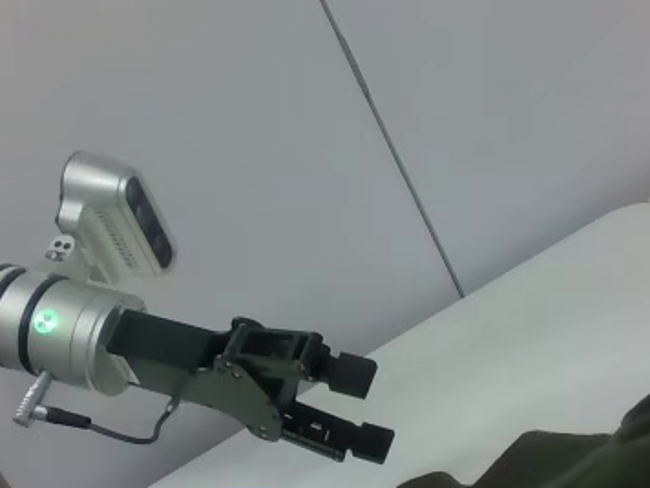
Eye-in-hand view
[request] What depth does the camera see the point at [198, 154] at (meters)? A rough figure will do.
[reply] 0.87 m
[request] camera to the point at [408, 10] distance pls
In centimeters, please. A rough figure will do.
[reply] 89 cm
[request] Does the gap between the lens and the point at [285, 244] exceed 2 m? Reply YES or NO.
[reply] NO
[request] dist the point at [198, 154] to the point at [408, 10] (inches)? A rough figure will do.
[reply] 8 in
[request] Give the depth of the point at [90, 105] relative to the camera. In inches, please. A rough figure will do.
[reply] 33 in
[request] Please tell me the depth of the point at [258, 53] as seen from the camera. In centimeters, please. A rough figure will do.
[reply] 86 cm
